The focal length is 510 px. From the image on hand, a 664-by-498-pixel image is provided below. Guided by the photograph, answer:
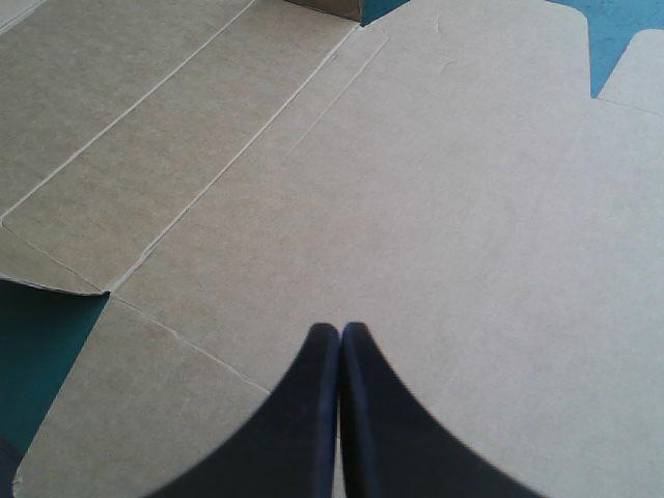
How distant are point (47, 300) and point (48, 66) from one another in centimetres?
22.1

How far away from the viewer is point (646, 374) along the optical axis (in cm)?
25.0

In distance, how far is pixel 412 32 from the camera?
1.350ft

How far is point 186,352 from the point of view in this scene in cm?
27.0

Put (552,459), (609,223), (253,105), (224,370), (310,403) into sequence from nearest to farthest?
(310,403)
(552,459)
(224,370)
(609,223)
(253,105)

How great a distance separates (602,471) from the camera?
22.6 centimetres

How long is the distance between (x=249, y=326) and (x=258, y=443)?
20.8cm

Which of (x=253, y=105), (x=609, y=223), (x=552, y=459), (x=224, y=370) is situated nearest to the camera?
(x=552, y=459)

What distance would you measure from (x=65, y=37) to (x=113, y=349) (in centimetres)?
29.8

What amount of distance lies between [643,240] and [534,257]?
6.3cm

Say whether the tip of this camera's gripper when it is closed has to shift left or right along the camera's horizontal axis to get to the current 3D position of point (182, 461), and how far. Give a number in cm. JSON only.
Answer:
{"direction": "left", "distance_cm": 7.0}

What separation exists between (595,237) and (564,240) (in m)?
0.017

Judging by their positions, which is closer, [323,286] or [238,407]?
[238,407]

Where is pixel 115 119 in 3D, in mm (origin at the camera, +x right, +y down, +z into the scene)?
(-157, -77, 376)

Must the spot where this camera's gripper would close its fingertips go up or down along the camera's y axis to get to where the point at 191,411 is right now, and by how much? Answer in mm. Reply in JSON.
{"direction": "down", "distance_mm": 59}

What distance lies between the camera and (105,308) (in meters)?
0.288

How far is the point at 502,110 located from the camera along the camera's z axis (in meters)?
0.356

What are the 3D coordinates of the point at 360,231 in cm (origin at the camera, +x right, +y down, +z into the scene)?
(1.8, 0.4, 30.7)

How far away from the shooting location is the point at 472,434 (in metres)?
0.238

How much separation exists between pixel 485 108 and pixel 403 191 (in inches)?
3.69

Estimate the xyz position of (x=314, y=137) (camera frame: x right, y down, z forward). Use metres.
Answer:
(-0.011, -0.060, 0.354)

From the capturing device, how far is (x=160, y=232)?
31.6 cm

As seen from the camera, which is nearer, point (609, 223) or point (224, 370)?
point (224, 370)

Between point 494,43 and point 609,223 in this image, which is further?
point 494,43

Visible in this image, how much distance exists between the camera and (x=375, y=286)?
28.5 cm

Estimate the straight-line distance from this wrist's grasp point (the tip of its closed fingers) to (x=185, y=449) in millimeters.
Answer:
157

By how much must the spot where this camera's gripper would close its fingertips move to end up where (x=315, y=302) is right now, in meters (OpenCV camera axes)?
(-0.010, 0.010, 0.159)
